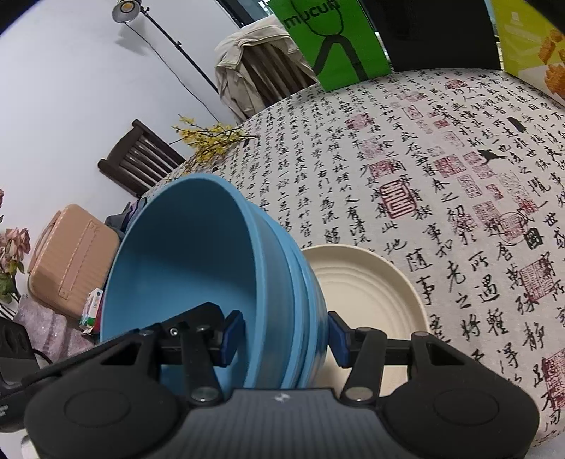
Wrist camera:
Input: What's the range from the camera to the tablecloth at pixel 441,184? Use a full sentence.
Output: The z-distance from the camera to the tablecloth at pixel 441,184 is 26.9 cm.
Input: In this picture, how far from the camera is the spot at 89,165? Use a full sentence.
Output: The picture puts the spot at 89,165 at a depth of 87.1 cm.
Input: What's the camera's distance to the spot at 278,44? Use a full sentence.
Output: The camera is separated from the spot at 278,44 by 95.7 cm.
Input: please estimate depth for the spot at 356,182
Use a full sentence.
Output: Looking through the camera, the spot at 356,182 is about 34.7 cm away.
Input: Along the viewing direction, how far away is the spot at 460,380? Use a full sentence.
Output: The depth of the spot at 460,380 is 5.4 cm.
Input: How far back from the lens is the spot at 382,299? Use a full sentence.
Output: In camera coordinates, the spot at 382,299 has a depth of 22.3 cm.
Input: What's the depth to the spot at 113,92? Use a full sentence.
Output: Seen from the camera, the spot at 113,92 lies at a depth of 103.7 cm.
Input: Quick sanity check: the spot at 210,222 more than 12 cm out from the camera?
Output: yes
